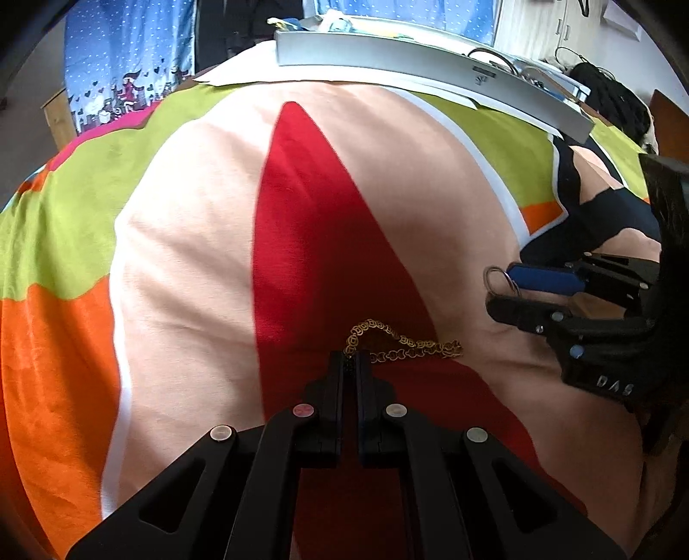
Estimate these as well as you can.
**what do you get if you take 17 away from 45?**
28

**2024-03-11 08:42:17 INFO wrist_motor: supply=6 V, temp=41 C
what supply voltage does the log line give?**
6 V

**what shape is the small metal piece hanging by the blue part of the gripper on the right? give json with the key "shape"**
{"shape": "ring"}

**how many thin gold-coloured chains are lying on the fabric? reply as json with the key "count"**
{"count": 1}

**does pixel [427, 95] sit further than 9.8 centimetres away from the lens**
Yes.

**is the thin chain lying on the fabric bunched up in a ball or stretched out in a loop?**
stretched out in a loop

